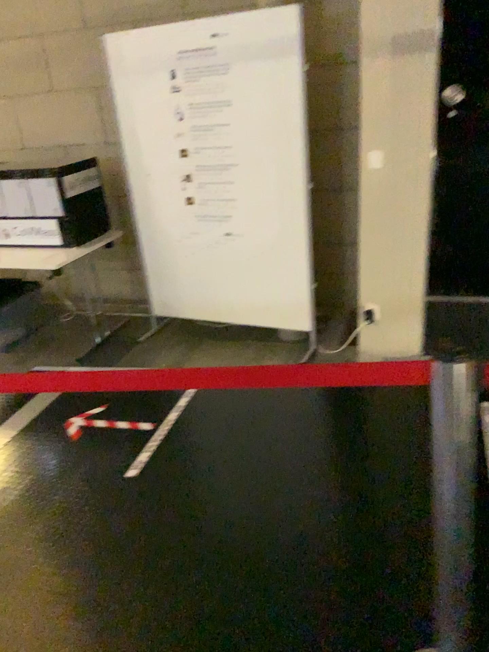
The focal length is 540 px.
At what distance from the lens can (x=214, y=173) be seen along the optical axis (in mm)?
3211

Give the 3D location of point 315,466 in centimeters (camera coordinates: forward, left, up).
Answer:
(225, -30, -62)

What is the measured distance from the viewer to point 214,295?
3.57 metres

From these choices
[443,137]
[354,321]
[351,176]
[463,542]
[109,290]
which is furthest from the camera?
[109,290]

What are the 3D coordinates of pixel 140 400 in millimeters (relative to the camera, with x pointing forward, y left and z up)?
(2955, 566, -444)

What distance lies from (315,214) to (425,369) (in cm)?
299

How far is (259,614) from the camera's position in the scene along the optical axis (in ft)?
5.39

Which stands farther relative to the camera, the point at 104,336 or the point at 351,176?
the point at 104,336

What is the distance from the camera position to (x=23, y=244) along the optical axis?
3.58 metres

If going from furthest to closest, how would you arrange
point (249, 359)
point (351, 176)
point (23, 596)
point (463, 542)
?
point (249, 359) → point (351, 176) → point (23, 596) → point (463, 542)

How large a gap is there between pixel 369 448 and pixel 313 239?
1.96 m

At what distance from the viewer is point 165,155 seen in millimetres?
3295

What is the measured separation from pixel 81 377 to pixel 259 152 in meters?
2.22

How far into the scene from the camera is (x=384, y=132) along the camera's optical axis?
2.56 meters

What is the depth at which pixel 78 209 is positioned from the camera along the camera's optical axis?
380cm

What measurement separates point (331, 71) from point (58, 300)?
2850mm

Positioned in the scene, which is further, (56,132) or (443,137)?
(56,132)

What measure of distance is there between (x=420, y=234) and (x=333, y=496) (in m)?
1.38

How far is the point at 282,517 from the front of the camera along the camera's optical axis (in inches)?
79.2

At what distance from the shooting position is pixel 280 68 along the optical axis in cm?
281

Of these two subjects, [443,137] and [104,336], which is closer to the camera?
[443,137]

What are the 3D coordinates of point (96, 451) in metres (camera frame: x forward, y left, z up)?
(2.58, 0.70, -0.63)

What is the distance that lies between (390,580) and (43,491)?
1483 millimetres
